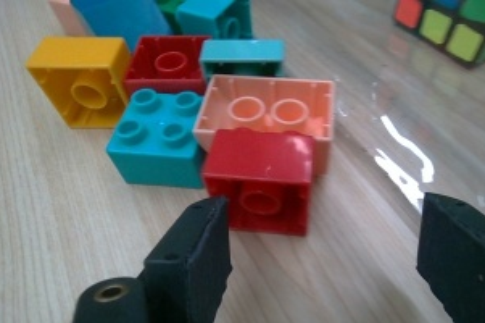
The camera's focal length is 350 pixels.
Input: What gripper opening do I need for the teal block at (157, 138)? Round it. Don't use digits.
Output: Three centimetres.
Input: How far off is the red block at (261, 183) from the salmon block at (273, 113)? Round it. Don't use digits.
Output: Three centimetres.
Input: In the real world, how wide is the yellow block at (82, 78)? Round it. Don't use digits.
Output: Three centimetres.
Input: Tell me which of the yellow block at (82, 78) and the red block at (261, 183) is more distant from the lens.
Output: The yellow block.
